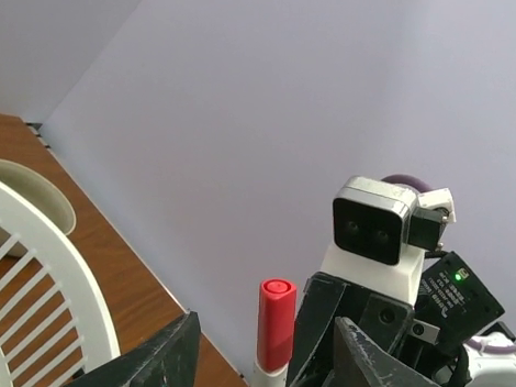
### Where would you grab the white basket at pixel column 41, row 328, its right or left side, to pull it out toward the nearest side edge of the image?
left

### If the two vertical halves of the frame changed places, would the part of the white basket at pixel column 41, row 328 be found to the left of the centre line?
no

